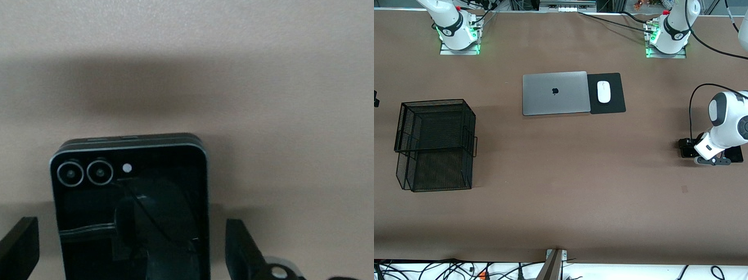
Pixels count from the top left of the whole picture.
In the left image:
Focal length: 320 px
Operator: Give me the fingertip distance to the square black flip phone seen at (x=130, y=214).
1) 2.5 cm
2) 5.3 cm
Robot: 1)
